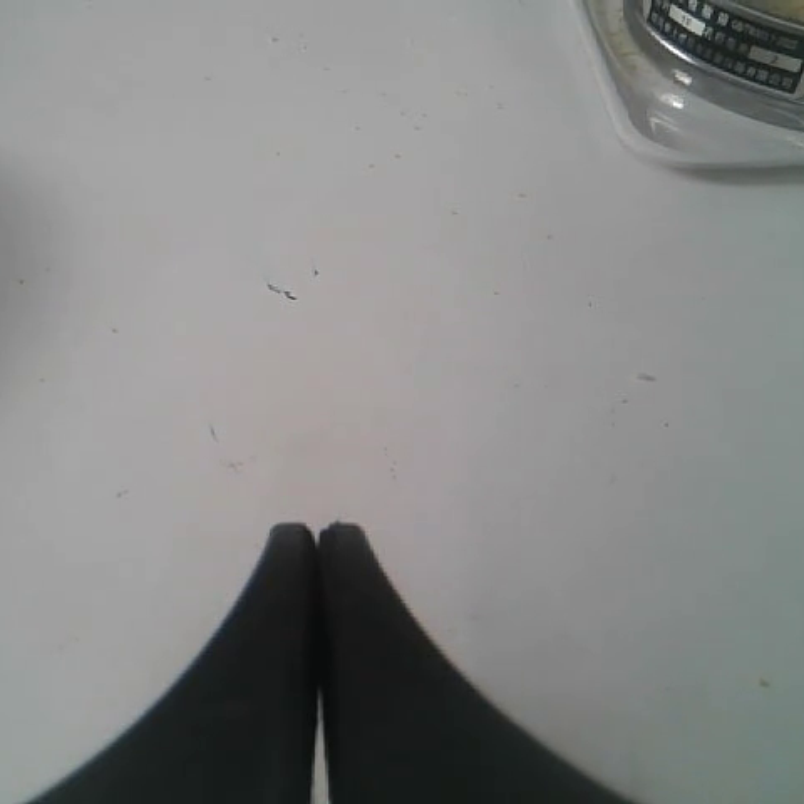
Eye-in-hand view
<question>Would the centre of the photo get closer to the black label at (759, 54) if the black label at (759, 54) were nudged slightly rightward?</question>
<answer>No</answer>
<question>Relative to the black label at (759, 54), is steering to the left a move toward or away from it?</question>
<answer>Away from</answer>
